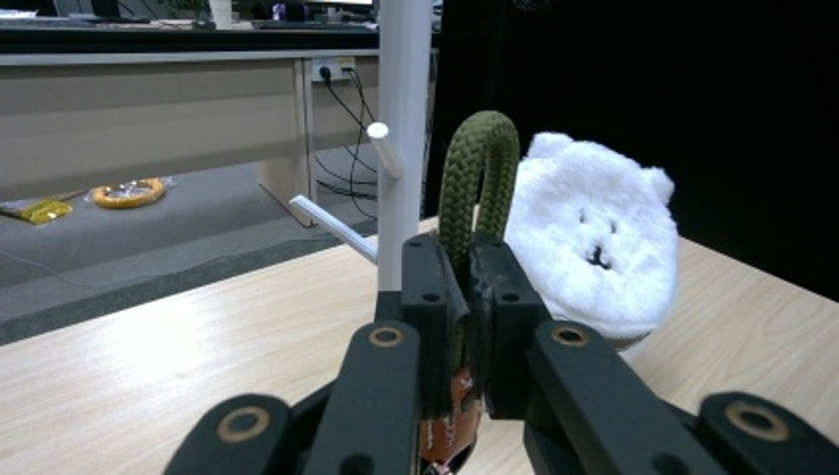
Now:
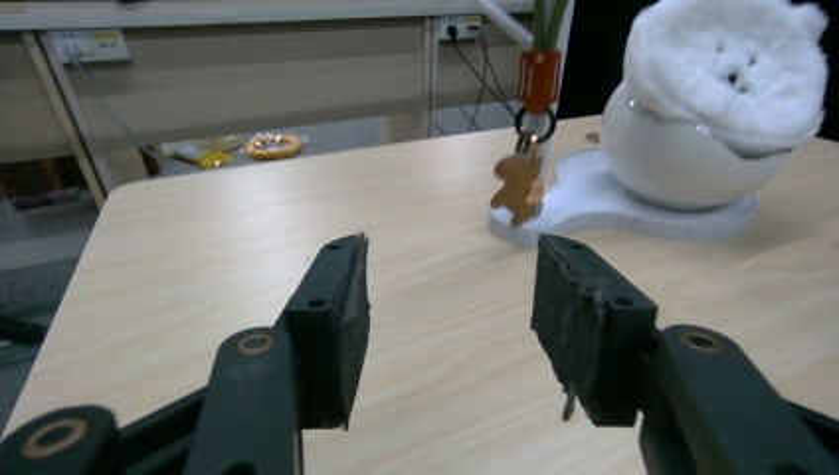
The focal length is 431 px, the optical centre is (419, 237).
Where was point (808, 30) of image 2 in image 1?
[658, 195]
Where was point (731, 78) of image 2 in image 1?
[595, 253]
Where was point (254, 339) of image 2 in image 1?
on the gripper
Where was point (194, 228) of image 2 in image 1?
out of view
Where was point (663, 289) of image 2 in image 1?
out of view
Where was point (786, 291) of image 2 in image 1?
out of view
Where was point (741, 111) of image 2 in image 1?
[609, 298]
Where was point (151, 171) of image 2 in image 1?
out of view
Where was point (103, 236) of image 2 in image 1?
out of view
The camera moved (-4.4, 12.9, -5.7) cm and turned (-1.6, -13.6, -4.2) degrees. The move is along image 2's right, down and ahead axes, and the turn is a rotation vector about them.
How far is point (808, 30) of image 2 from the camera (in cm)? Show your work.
Same point in image 1: (658, 195)
Lens distortion: small
With the camera's turn undone = (658, 195) rotated by (1.6, 13.6, 4.2) degrees = (820, 199)
Disparity in y = 199 - 30 = 169 px
Pixels from centre = 199 - 237 = -38 px
Depth = (focal length · move down - pixels from centre · move ahead) / disparity = (431 · 12.9 - (-38) · (-5.7)) / 169 = (5559.9 - 216.6) / 169 = 5343.3 / 169 = 31.6 cm
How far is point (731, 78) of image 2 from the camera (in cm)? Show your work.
Same point in image 1: (595, 253)
Lens distortion: small
With the camera's turn undone = (595, 253) rotated by (1.6, 13.6, 4.2) degrees = (728, 261)
Disparity in y = 261 - 78 = 183 px
Pixels from centre = 261 - 237 = 24 px
Depth = (focal length · move down - pixels from centre · move ahead) / disparity = (431 · 12.9 - 24 · (-5.7)) / 183 = (5559.9 - (-136.8)) / 183 = 5696.7 / 183 = 31.1 cm
